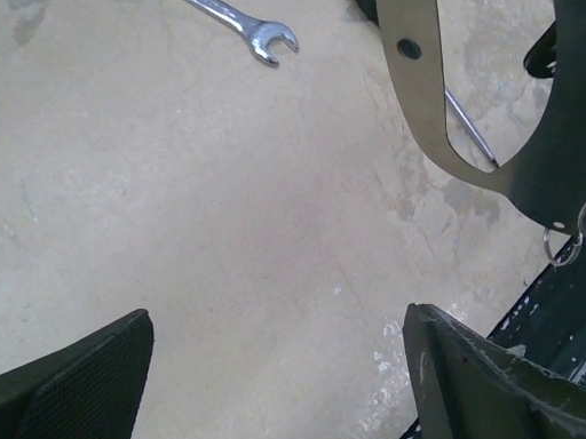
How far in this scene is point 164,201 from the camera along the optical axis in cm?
32.6

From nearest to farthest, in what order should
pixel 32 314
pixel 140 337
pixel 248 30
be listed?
pixel 140 337 < pixel 32 314 < pixel 248 30

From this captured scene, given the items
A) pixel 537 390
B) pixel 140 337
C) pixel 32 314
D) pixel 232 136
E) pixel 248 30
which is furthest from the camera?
pixel 248 30

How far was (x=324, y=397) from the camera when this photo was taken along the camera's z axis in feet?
1.009

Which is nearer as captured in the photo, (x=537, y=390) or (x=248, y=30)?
(x=537, y=390)

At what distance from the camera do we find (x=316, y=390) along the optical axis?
308 millimetres

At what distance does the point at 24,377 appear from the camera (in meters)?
0.089

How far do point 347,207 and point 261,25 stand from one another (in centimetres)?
15.3

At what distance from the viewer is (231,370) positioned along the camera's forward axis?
0.992 feet

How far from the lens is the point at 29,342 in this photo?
28.8cm

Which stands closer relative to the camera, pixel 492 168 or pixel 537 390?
pixel 537 390

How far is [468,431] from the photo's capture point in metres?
0.088

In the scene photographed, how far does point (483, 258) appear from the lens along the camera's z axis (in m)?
0.355

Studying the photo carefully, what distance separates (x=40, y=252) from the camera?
0.995 ft

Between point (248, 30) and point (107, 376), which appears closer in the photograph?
point (107, 376)

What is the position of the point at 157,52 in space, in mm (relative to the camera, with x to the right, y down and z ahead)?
(-96, -119, 356)

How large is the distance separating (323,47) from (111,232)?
0.210 meters

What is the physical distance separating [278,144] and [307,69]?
0.223ft

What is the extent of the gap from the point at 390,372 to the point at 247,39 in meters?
0.260

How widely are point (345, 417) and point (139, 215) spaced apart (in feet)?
0.605

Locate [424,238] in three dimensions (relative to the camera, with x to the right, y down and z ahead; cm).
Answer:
(9.5, 1.4, 35.1)

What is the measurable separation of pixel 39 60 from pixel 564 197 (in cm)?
33.3

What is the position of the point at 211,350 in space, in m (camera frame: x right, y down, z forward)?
(-0.050, 0.081, 0.304)
